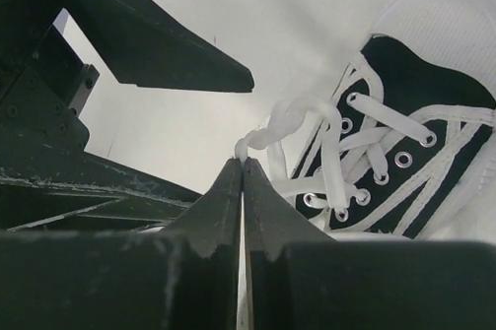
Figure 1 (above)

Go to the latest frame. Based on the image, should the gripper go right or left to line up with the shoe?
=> Right
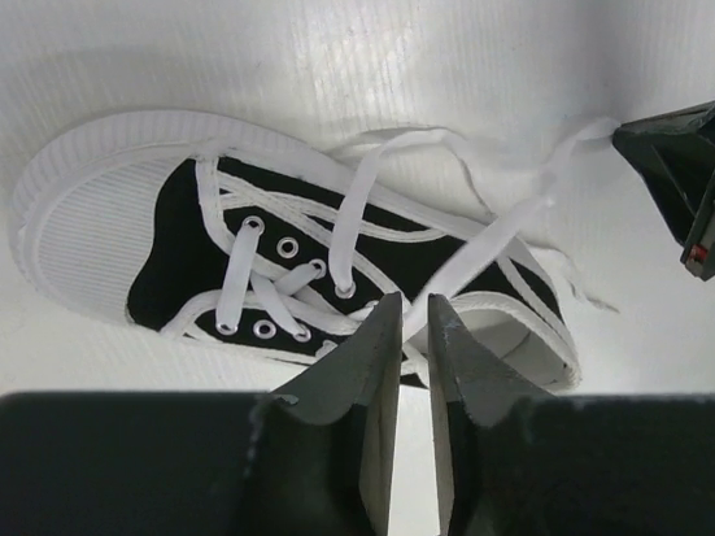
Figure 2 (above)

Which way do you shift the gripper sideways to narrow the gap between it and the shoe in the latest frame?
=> Left
